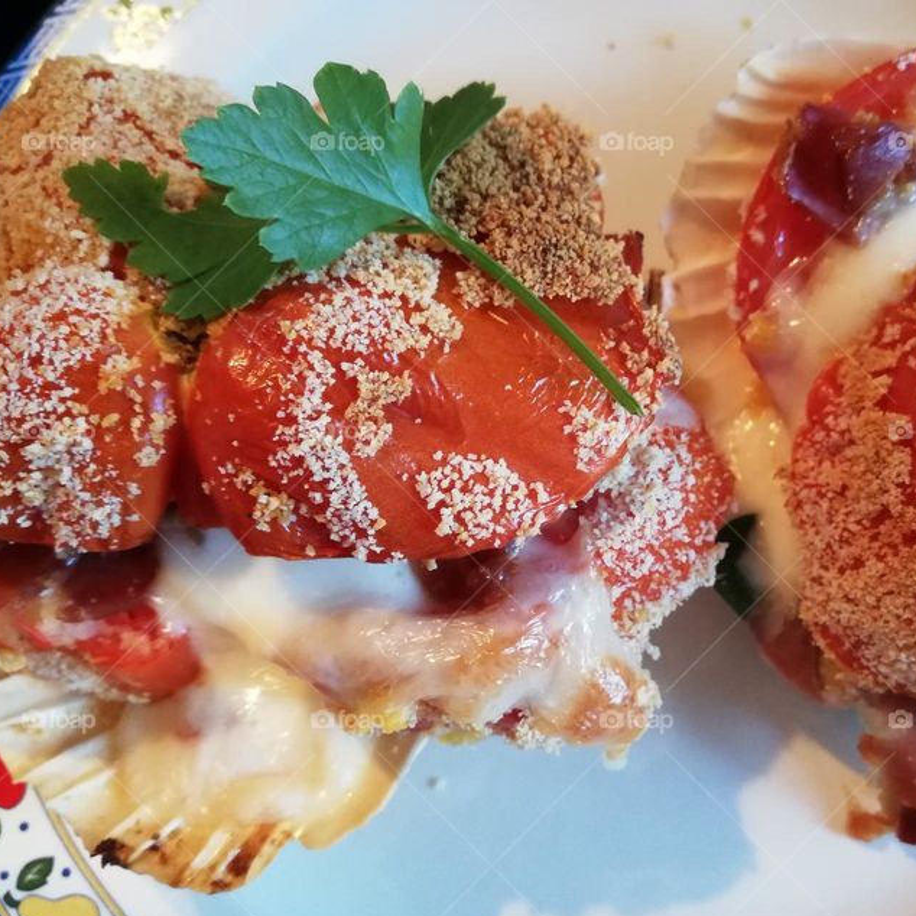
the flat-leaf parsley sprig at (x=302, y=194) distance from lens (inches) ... 7
